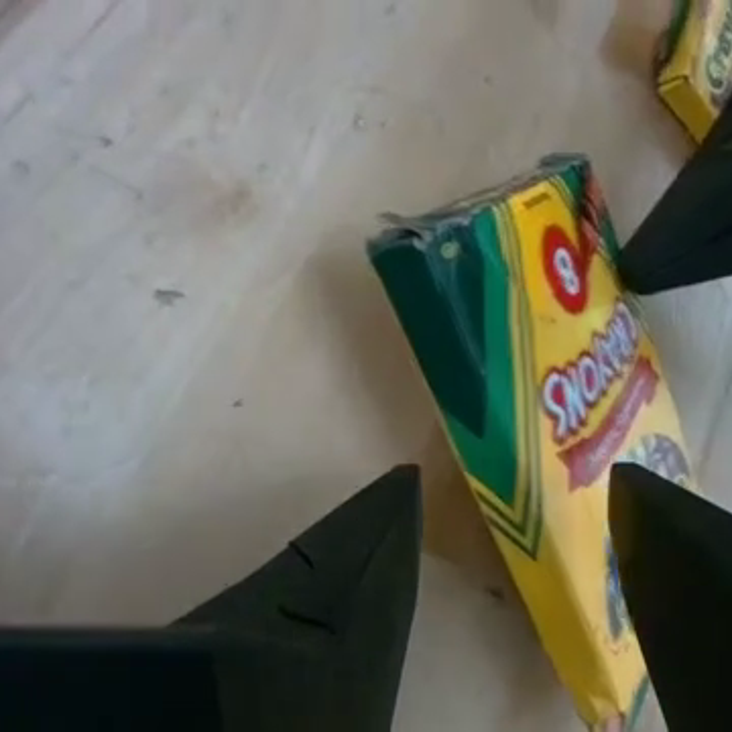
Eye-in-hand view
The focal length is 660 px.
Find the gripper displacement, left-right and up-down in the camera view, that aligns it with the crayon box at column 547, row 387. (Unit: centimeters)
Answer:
right 0.6, up 1.2
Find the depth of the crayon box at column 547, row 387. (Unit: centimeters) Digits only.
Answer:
12.0
